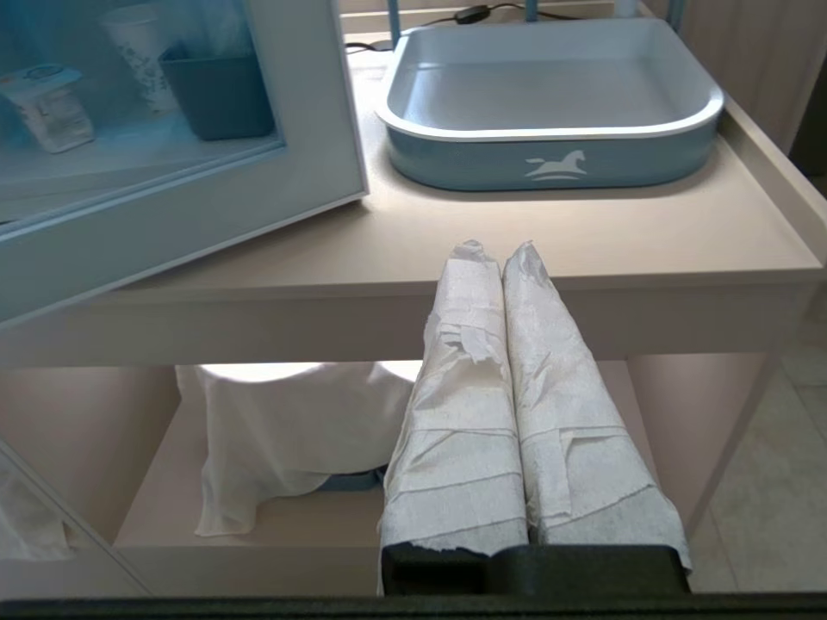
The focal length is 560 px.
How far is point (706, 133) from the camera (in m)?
0.516
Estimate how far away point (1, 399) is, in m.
0.631
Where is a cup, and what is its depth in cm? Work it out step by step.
Location: (42, 104)
Endpoints: (31, 67), (50, 152)
Size in pixels = sqrt((50 - 31)^2 + (152 - 67)^2) = 87 px
Actual size ≈ 7.5 cm
Distance = focal length * actual size / size in pixels = 560 * 7.5 / 87 = 48.3 cm
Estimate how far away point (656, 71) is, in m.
0.702
